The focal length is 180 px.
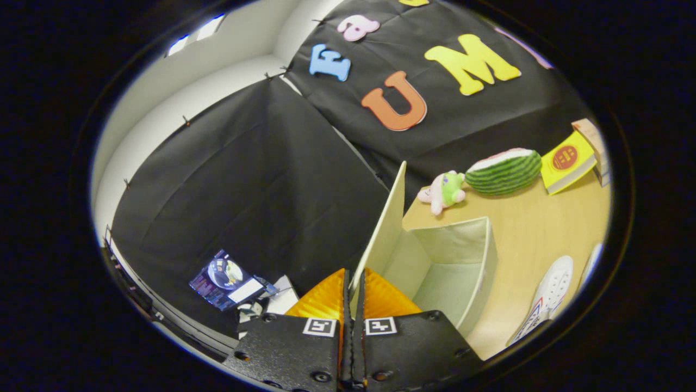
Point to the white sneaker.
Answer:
[550,291]

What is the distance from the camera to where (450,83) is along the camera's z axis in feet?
1.560

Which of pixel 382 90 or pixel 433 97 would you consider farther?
pixel 382 90

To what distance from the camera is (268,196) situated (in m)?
0.877

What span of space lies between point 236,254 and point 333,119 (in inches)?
43.17

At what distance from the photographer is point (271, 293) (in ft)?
2.572

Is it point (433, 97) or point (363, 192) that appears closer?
point (433, 97)

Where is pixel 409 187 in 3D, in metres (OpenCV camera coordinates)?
(0.334, -0.081, 1.001)

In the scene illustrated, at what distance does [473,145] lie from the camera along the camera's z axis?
0.606 m

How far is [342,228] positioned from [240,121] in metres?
0.965

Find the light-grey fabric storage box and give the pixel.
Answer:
[478,261]

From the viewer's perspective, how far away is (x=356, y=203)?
101.7 cm

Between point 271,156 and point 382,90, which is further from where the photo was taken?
point 271,156

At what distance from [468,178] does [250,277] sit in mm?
1141

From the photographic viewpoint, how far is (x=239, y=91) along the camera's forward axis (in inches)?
29.03

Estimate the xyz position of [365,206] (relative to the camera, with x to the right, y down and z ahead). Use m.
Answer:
(0.072, 0.055, 1.031)

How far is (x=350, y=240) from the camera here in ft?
3.348

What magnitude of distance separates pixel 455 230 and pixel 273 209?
867 mm

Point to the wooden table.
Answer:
[543,222]

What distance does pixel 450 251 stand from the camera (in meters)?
0.355
